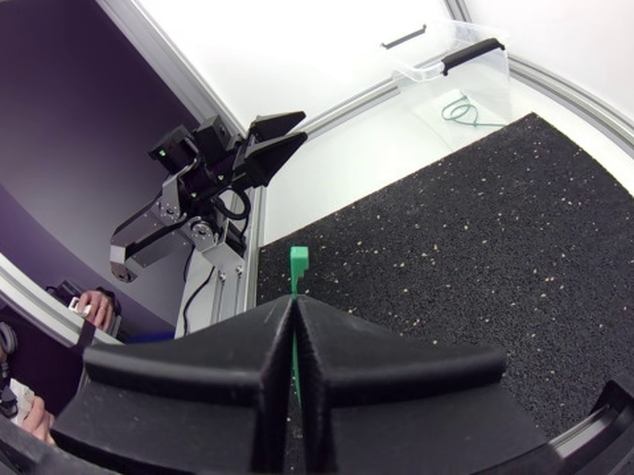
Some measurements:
Guess how far the surface at 444,31 is from the lens. No need to be exact. 49 centimetres
From this vantage point, how far off is the surface at 83,118? No need to be exact. 127 centimetres
Is the surface at 181,53 less than 100 centimetres away from where the picture was taken? True or false? True
Out of the surface at 81,48 and the surface at 350,293, which is closer in? The surface at 350,293
